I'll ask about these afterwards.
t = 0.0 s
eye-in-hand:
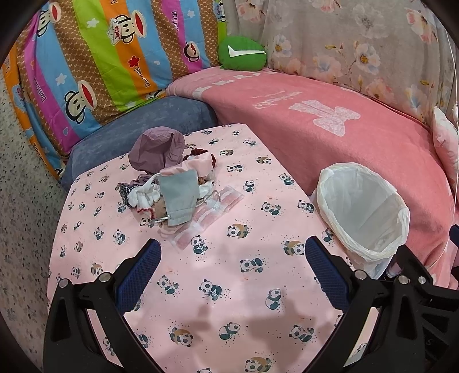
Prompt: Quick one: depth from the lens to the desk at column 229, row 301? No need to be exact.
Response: 218 mm

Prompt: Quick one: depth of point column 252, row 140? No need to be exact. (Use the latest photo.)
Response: 486 mm

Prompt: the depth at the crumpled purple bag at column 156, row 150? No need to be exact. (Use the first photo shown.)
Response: 344 mm

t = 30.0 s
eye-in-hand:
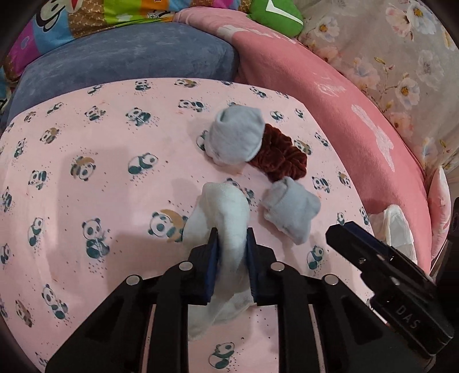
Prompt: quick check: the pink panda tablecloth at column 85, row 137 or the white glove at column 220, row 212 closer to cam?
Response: The white glove

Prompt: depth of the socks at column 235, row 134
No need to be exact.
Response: 151 mm

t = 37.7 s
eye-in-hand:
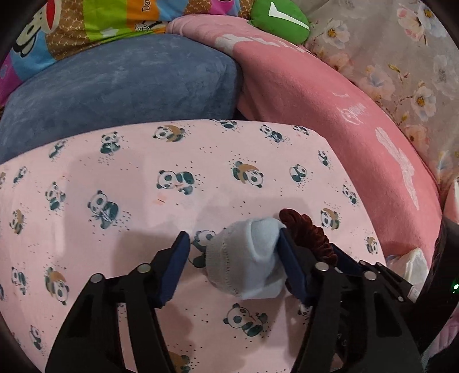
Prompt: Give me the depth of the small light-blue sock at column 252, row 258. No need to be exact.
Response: 95 mm

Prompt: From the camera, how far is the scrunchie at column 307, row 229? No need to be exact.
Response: 143 mm

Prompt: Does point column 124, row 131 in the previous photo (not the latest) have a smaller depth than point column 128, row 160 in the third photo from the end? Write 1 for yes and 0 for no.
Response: 1

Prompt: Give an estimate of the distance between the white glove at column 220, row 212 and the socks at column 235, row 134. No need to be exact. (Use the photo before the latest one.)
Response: 74 mm

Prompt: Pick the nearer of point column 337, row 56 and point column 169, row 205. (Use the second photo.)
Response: Point column 169, row 205

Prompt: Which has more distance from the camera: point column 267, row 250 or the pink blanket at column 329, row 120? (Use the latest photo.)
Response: The pink blanket at column 329, row 120

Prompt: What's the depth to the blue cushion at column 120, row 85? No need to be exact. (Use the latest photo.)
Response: 241 mm

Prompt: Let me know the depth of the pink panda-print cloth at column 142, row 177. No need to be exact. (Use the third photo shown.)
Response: 149 mm

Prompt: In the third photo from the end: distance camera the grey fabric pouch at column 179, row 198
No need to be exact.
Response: 286 mm

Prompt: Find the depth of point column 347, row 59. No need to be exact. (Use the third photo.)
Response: 597 mm

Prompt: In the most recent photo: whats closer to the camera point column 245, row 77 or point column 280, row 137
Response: Point column 280, row 137

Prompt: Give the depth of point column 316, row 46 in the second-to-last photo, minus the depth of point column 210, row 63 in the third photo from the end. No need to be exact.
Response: -304 mm

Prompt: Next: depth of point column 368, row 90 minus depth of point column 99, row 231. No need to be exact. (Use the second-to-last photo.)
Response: 542 mm

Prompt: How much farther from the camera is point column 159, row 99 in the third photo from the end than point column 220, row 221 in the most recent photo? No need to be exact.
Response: 767 mm

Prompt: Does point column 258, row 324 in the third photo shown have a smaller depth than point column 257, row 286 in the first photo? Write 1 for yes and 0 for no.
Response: 1

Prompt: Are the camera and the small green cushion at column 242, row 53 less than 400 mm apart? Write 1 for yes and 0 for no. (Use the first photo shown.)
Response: 0

